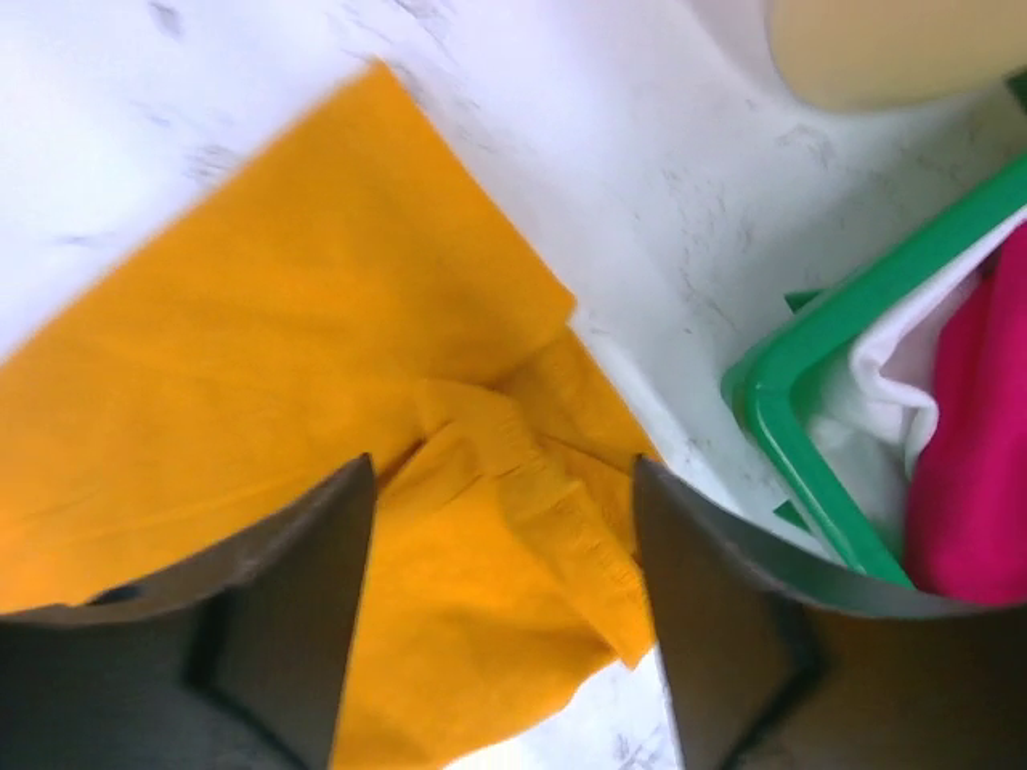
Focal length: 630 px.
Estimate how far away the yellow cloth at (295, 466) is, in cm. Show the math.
Actual size ≈ 20.6 cm
Endpoints: (131, 260), (510, 734)
Apparent size = √((510 - 131)² + (734 - 260)²) = 607 px
Distance = focal length · actual size / apparent size = 630 · 20.6 / 607 = 21.4 cm
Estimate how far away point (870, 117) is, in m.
0.225
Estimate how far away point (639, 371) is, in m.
0.226
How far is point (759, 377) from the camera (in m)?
0.165
